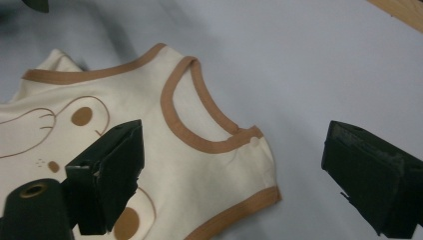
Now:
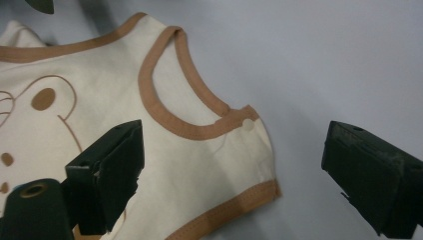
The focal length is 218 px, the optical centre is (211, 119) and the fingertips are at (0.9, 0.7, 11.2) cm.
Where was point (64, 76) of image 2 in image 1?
[98, 97]
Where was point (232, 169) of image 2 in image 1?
[242, 177]
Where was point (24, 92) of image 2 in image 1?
[64, 110]
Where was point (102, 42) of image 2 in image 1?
[129, 68]
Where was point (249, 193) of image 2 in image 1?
[256, 197]
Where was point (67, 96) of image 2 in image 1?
[102, 114]
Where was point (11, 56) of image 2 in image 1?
[53, 79]
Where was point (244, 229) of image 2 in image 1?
[250, 228]
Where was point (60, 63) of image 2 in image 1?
[95, 85]
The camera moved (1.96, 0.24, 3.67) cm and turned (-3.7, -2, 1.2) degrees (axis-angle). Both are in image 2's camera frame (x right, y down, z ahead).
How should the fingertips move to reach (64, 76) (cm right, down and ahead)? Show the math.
Match in image 1: (98, 97)
Lens distortion: small
Without the rotation = (98, 97) rotated by (3.7, 2, -1.2) degrees = (106, 85)
Parallax in x = 106 - 64 = 42 px
Pixels from centre = 106 - 211 = -105 px
Depth = (focal length * move right - pixels from centre * move ahead) / parallax = (218 * 1.96 - (-105) * 3.67) / 42 = (427.28 - (-385.35)) / 42 = 812.63 / 42 = 19.3 cm
Right of the camera ~ -13.2 cm
Down from the camera ~ -3.9 cm
From the fingertips = (right, down, depth) - fingertips = (-13.2, -3.9, 19.3) - (0.9, 0.7, 11.2) = (-14.1, -4.6, 8.1) cm
Between the fingers? no
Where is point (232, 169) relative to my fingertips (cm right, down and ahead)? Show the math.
Match in image 1: (242, 177)
Lens distortion: small
Without the rotation = (242, 177) rotated by (3.7, 2, -1.2) degrees = (250, 162)
Parallax in x = 250 - 232 = 18 px
Pixels from centre = 250 - 211 = 39 px
Depth = (focal length * move right - pixels from centre * move ahead) / parallax = (218 * 1.96 - 39 * 3.67) / 18 = (427.28 - 143.13) / 18 = 284.15 / 18 = 15.8 cm
Right of the camera = (x - centre x) * depth / focal length = (232 - 211) * 15.8 / 218 = 1.5 cm
Down from the camera = (y - centre y) * depth / focal length = (169 - 119) * 15.8 / 218 = 3.6 cm
From the fingertips = (right, down, depth) - fingertips = (1.5, 3.6, 15.8) - (0.9, 0.7, 11.2) = (0.6, 2.9, 4.6) cm
Between the fingers? no
